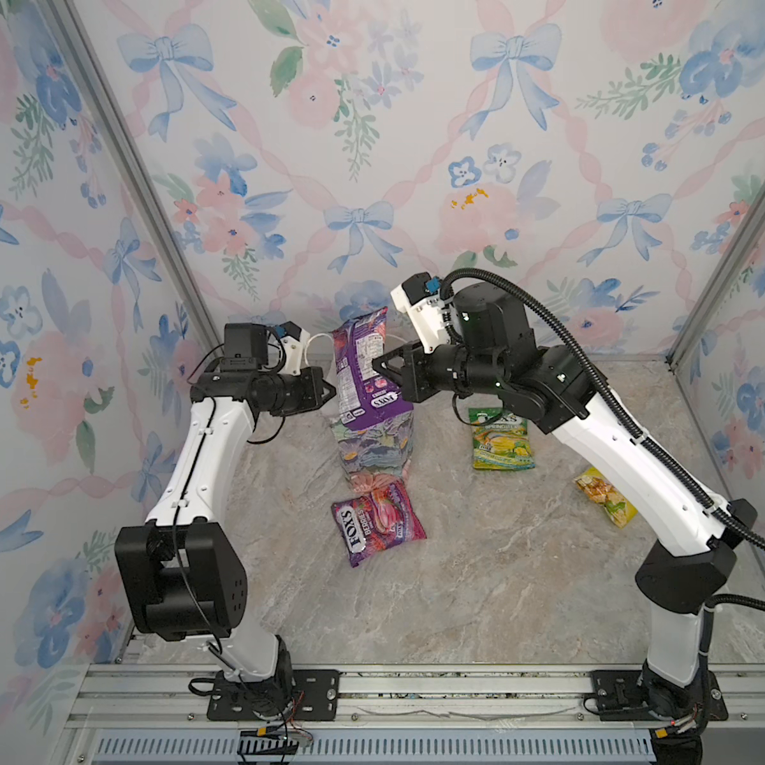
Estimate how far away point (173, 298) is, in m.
1.067
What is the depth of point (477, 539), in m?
0.924
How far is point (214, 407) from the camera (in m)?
0.561
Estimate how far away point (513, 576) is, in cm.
88.1
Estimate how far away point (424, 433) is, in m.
1.087
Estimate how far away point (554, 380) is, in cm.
47.1
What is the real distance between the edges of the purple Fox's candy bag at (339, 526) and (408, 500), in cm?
14.2
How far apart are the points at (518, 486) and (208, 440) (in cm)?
65.9
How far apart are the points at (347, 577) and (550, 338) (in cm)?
77.0
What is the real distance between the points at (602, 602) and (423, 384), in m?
0.566
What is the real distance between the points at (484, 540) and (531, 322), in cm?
56.7
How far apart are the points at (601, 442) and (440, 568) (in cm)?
51.8
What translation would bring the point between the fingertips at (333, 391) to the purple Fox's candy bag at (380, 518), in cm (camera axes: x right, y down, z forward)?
7.8, 24.2, 6.3
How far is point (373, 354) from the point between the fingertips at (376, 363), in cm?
1.2
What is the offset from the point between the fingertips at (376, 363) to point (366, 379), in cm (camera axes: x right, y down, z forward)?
-1.6, 2.2, 1.8
